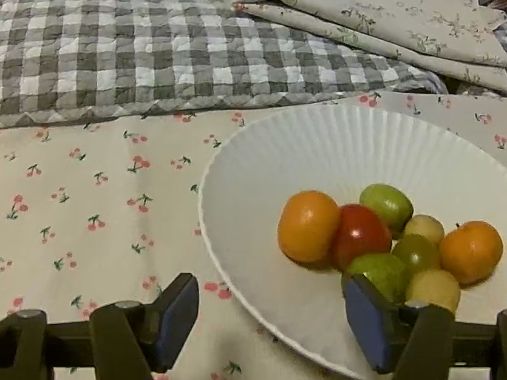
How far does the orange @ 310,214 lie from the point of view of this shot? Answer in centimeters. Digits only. 22.1
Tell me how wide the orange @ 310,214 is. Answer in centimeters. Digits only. 2.8
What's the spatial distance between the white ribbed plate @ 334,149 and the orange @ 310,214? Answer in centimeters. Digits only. 9.1
